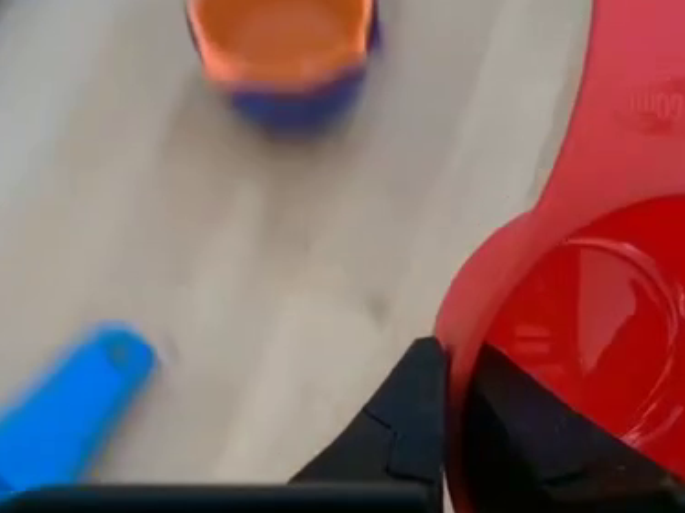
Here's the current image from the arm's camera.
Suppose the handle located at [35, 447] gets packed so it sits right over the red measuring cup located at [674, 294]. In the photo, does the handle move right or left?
Right.
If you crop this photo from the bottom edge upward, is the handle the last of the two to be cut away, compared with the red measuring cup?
No.
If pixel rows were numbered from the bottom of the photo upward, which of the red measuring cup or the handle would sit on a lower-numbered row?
The handle.
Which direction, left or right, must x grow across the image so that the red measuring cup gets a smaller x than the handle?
Left.
